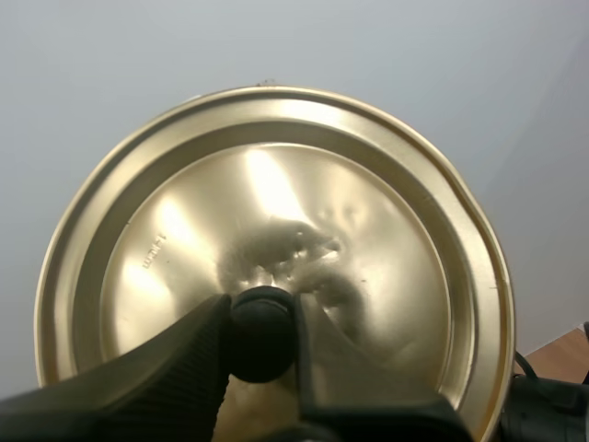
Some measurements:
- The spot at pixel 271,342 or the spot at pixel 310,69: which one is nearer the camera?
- the spot at pixel 271,342
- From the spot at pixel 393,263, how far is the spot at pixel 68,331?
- 0.126 metres
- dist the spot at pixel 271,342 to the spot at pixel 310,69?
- 0.344 metres
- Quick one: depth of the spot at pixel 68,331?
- 0.134 metres
